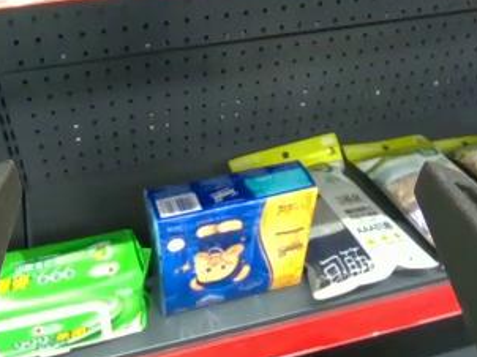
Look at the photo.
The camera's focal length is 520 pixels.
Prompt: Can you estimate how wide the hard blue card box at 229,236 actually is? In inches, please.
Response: Something like 6.1 in.

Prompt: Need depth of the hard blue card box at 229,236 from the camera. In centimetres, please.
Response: The camera is 49.2 cm from the hard blue card box at 229,236.

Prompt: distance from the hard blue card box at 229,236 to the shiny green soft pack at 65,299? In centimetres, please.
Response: It's about 16.2 cm.

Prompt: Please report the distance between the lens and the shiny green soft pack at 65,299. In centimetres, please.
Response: 45.9 cm or so.

